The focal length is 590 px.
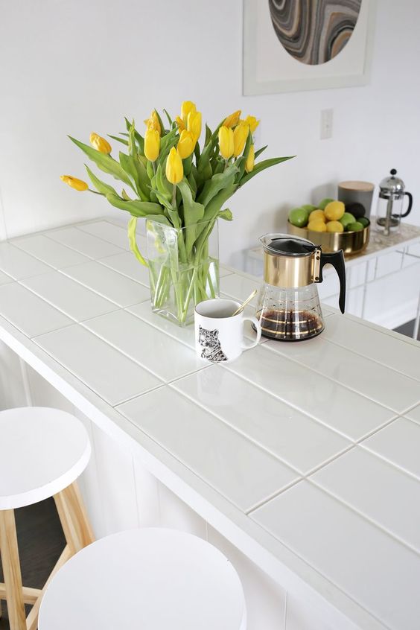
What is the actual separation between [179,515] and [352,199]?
1.79 m

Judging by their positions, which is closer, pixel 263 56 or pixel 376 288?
pixel 263 56

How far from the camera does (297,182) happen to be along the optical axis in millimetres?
2541

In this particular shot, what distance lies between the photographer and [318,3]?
2.28 meters

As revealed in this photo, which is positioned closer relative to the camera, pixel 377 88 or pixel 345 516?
pixel 345 516

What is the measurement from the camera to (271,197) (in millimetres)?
2480

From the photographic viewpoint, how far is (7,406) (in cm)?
194

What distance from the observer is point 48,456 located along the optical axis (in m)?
1.16

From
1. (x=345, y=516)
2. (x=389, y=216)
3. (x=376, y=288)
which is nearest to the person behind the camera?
(x=345, y=516)

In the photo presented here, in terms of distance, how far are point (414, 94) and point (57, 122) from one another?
1.83 m

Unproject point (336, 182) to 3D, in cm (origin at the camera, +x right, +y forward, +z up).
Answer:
(58, 269, 60)

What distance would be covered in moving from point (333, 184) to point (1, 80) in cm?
154

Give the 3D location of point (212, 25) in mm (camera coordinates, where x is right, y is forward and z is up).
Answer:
(9, 2012, 989)

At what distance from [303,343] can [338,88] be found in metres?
1.73

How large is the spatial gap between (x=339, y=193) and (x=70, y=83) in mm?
1270

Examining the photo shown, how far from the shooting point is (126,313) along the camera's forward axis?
1273 mm

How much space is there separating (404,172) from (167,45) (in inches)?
61.0

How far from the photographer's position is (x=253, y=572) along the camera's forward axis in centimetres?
95

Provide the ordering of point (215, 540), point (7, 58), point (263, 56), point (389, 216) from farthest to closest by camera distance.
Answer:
point (389, 216)
point (263, 56)
point (7, 58)
point (215, 540)

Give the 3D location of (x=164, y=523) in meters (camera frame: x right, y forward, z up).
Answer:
(-0.09, 1.20, -0.42)

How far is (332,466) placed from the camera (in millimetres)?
799

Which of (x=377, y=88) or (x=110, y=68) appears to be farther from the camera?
(x=377, y=88)

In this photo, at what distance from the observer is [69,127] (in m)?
1.84
